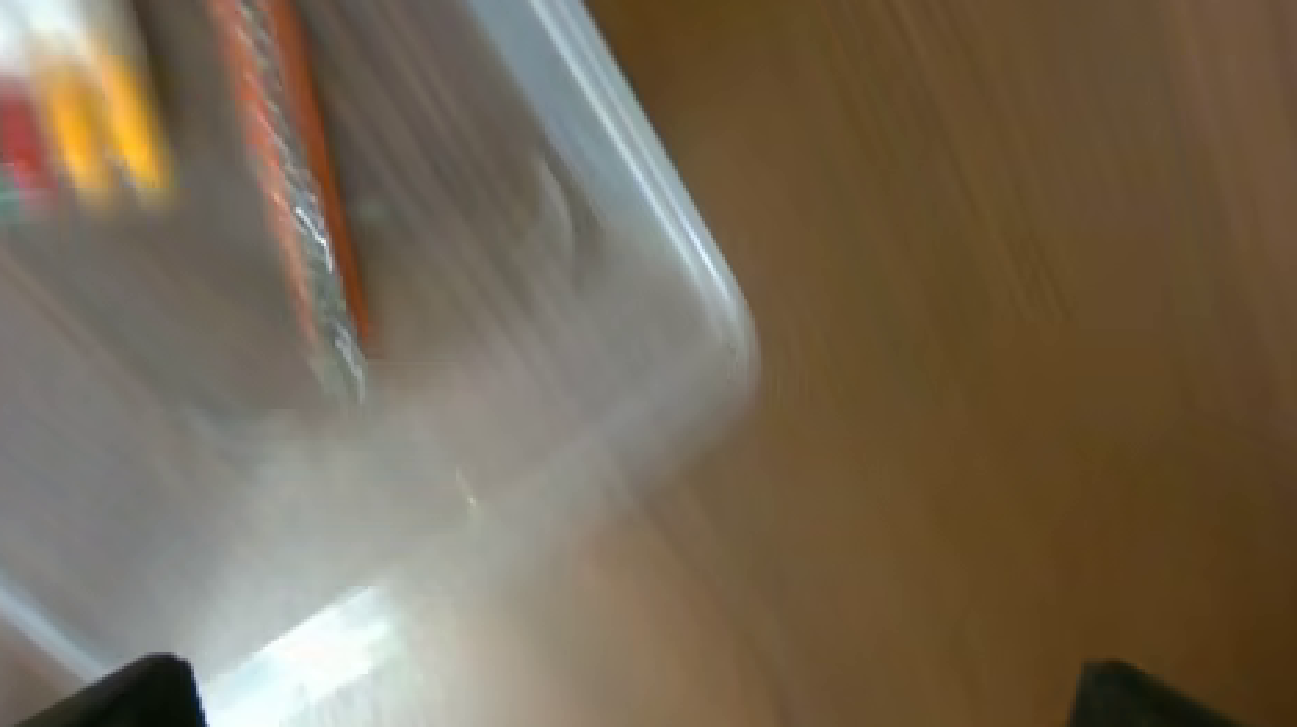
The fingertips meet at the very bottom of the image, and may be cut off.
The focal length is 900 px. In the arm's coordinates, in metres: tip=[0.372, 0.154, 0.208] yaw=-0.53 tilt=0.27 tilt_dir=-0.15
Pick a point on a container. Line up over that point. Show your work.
Container: at (34, 380)
Where the gripper would land: (463, 268)
Gap right in the picture ≈ -0.134 m
Gap up in the picture ≈ -0.030 m
Picture right, in the arm's axes = (cos(yaw), sin(yaw)) = (cos(-0.53), sin(-0.53)) = (0.863, -0.506)
Picture up, in the arm's axes = (-sin(yaw), cos(yaw)) = (0.506, 0.863)
Move = gap right × picture right + gap up × picture up = -0.134 × (0.863, -0.506) + (-0.030) × (0.506, 0.863) = (-0.131, 0.042) m
Goal = tip + move = (0.372, 0.154) + (-0.131, 0.042) = (0.241, 0.196) m
Distance to move = √((-0.131)² + 0.042²) = 0.138 m
Lined up before moving (within 0.02 m)? 0.138 ≥ 0.02, so no
